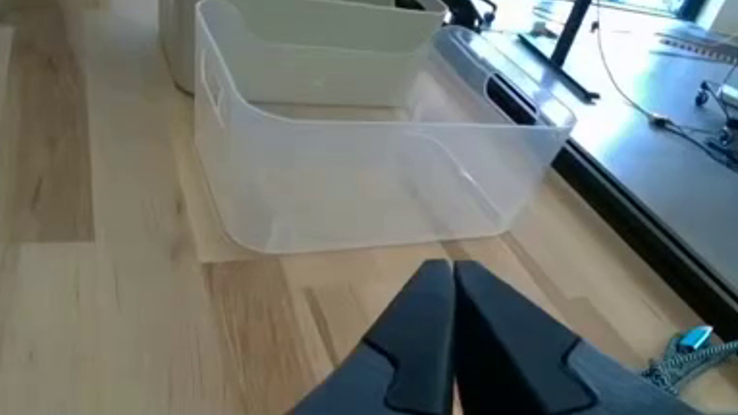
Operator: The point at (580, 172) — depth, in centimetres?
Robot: 45 centimetres
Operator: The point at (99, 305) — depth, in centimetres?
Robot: 27 centimetres
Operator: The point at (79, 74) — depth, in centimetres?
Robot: 41 centimetres
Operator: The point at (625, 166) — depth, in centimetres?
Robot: 257 centimetres
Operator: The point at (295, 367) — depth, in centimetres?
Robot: 27 centimetres
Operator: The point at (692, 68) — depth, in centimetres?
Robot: 387 centimetres
